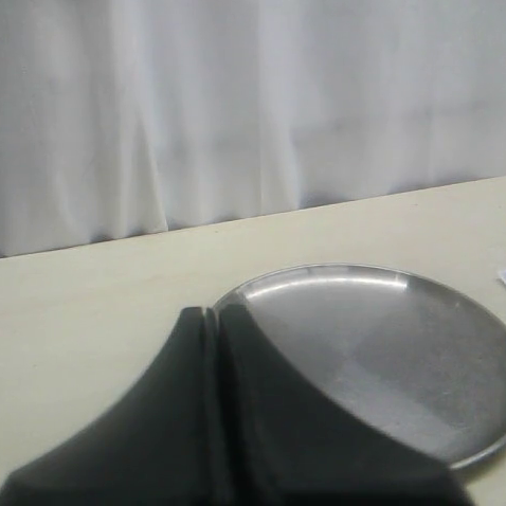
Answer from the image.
[request] Is the separation between the plate at column 405, row 347 and the tool tip below 6.6 inches?
A: Yes B: No
[reply] B
